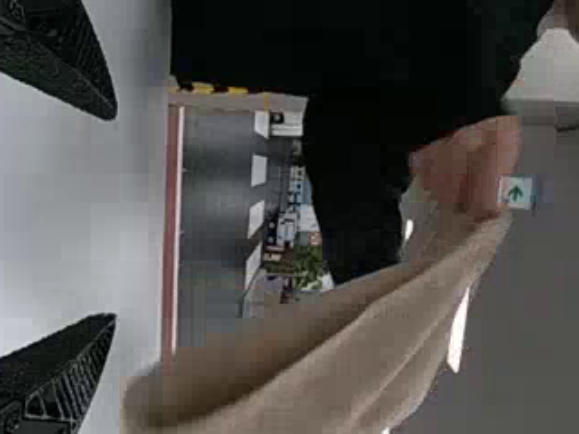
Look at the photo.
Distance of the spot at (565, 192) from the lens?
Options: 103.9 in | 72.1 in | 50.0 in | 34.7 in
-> 103.9 in
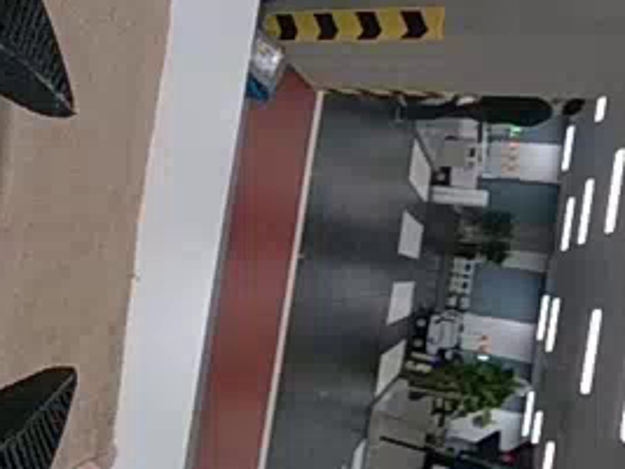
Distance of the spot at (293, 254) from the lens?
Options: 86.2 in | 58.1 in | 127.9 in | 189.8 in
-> 127.9 in
